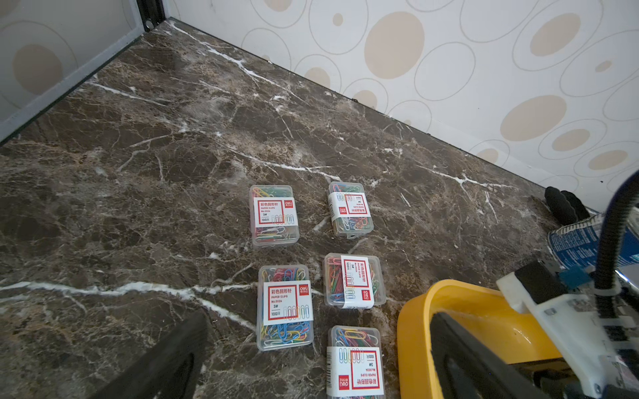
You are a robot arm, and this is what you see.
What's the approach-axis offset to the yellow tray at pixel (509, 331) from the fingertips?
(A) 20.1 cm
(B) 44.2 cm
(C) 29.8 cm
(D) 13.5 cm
(D)
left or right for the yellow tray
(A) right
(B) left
(A)
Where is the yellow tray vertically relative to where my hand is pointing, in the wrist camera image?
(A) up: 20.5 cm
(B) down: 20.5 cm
(B)
